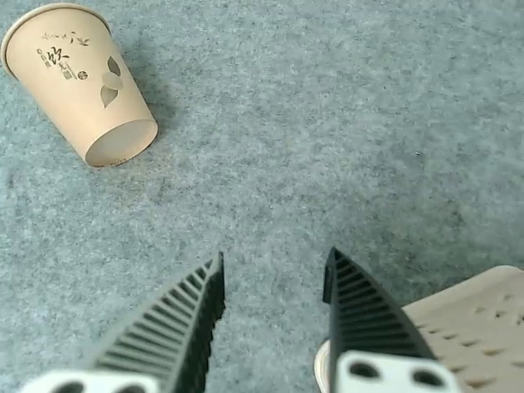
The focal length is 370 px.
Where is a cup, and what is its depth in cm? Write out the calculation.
Location: (79, 82)
Endpoints: (47, 113), (119, 52)
Size in pixels = sqrt((119 - 47)^2 + (113 - 52)^2) = 94 px
Physical size: about 6.1 cm
Depth = focal length * physical size / size in pixels = 370 * 6.1 / 94 = 24.0 cm
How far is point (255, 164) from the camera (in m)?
0.26
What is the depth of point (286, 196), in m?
0.26
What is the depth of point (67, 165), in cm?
25.9
